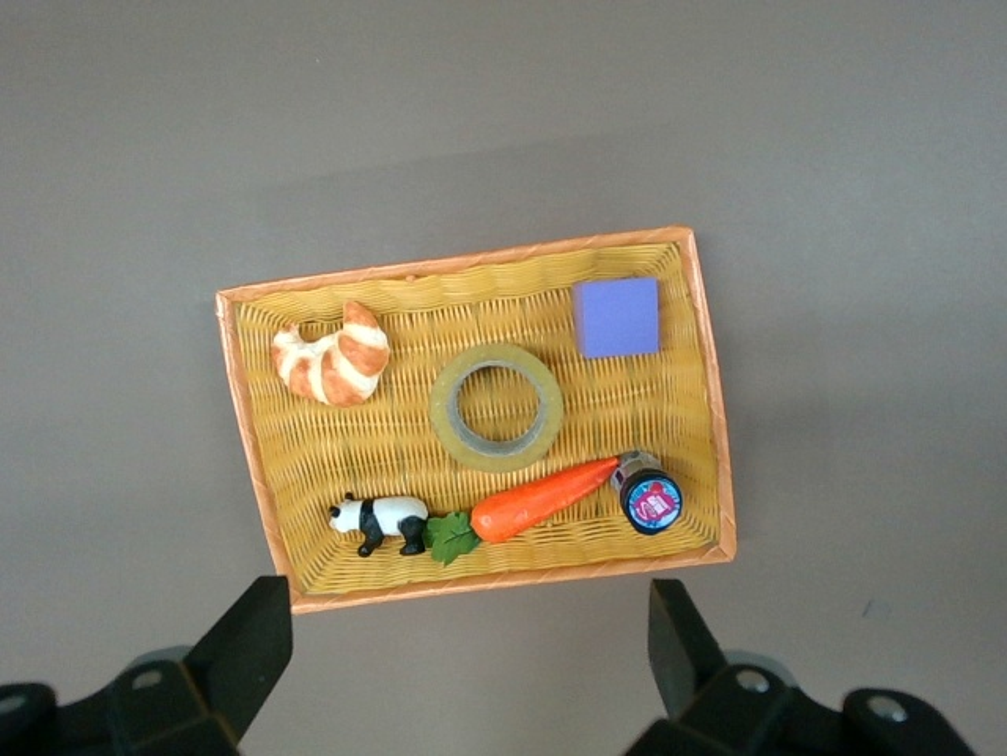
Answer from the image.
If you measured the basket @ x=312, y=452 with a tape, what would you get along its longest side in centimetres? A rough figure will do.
39 centimeters.
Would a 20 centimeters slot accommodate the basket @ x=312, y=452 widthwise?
No.
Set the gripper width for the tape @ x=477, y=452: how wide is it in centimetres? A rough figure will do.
11 centimeters.
